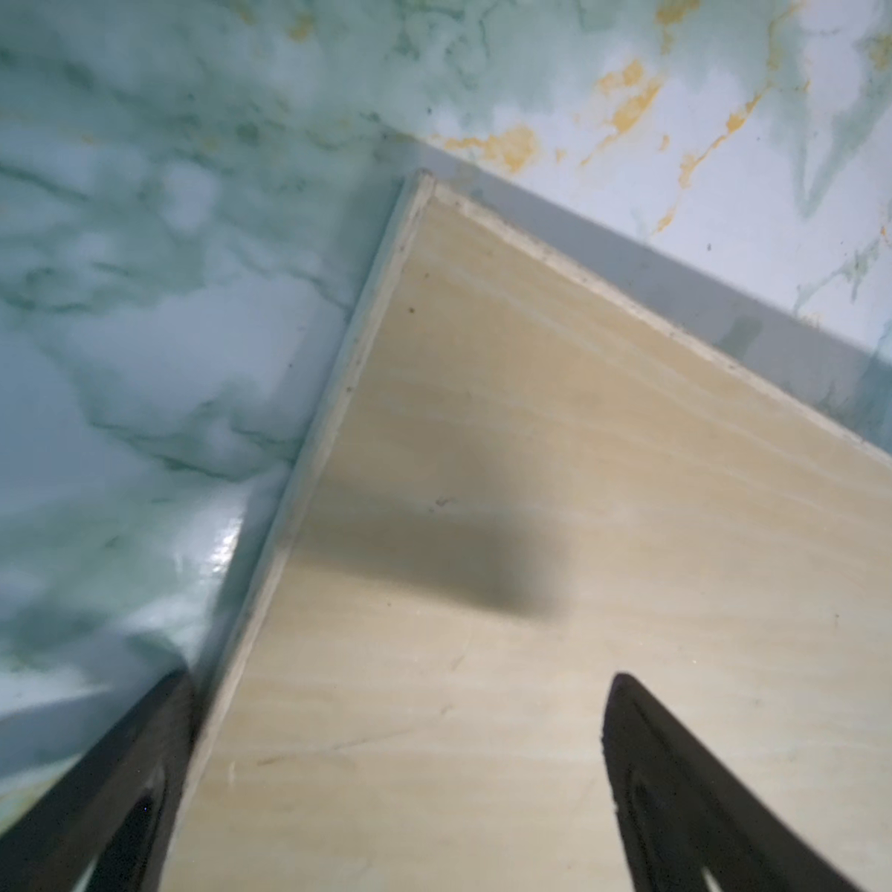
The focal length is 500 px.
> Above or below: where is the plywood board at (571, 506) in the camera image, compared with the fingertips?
The plywood board at (571, 506) appears above the fingertips in the camera image.
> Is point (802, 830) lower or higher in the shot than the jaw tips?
In the shot, point (802, 830) appears lower than the jaw tips.
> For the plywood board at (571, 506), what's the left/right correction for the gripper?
It's 4.4cm right.
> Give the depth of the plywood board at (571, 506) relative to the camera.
Maybe 12.1cm.
